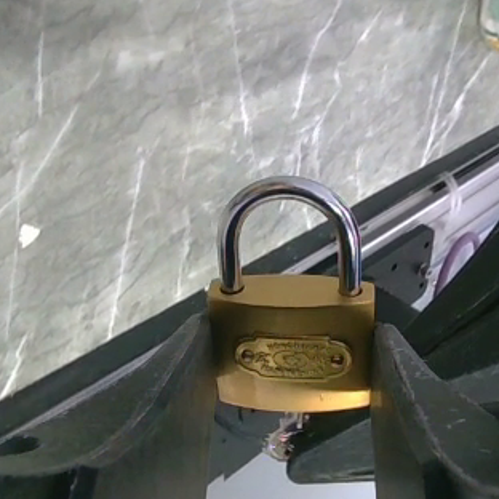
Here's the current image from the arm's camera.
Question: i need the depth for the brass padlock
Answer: about 0.137 metres

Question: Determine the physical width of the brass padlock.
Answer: about 0.036 metres

